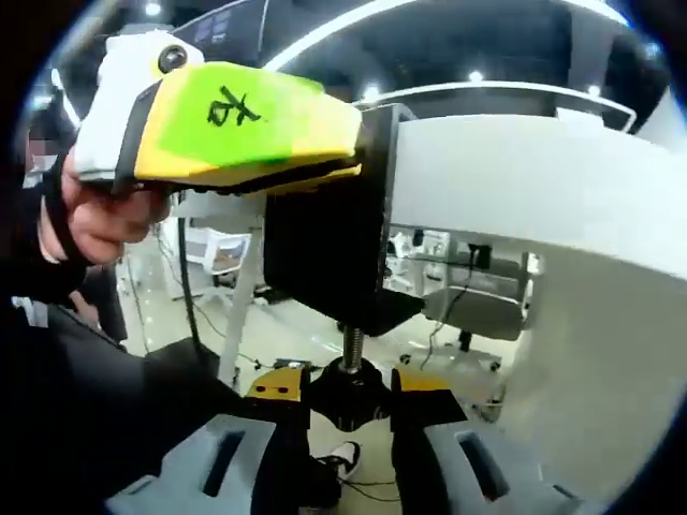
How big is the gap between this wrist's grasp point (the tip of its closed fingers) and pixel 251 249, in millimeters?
565

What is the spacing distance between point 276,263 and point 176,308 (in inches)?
70.76

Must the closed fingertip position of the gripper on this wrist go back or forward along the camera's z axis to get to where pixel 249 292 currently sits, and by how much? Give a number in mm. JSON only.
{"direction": "forward", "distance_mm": 486}

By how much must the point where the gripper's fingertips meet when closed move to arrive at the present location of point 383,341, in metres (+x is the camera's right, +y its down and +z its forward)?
(0.171, 0.443, 1.156)

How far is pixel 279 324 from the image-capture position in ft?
4.439

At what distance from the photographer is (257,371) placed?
2.841 feet

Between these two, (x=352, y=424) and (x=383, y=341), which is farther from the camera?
(x=383, y=341)

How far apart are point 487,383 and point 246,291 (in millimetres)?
1133

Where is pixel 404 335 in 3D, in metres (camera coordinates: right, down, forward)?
(0.325, 0.491, 1.366)

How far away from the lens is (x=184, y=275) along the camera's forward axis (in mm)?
710

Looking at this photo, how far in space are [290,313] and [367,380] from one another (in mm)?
1549

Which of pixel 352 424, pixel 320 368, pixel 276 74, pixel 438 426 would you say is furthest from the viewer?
pixel 320 368

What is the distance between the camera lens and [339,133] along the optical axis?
0.113 feet

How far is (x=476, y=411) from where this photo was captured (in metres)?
0.688

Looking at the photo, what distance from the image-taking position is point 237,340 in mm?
622

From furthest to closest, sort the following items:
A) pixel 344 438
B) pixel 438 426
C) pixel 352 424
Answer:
pixel 344 438, pixel 352 424, pixel 438 426

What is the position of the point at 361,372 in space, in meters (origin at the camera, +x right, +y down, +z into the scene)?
(0.003, 0.048, 0.087)

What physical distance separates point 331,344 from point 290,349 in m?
0.231

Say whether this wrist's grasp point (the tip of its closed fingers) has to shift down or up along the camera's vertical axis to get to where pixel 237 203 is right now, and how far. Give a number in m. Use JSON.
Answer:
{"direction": "up", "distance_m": 0.083}

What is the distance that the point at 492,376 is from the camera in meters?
0.902

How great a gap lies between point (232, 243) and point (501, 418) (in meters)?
1.735

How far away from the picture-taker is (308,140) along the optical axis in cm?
3.4

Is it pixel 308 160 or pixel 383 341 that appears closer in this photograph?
pixel 308 160

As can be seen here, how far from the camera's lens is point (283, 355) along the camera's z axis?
1039mm

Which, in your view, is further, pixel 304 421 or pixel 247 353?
pixel 247 353

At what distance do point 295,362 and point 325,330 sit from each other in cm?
37.7

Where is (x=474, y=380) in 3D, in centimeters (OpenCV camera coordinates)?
(60.2, 60.4, 88.7)
